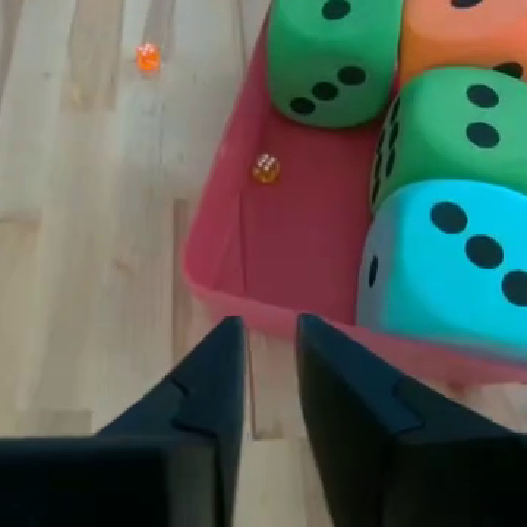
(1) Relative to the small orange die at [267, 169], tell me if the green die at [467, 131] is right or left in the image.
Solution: right
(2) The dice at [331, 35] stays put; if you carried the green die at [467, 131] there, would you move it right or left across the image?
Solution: left
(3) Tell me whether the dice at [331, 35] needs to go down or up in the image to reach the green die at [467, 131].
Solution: down
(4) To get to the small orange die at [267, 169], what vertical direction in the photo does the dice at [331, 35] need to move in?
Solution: down
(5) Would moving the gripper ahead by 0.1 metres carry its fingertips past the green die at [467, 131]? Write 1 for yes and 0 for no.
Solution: 0
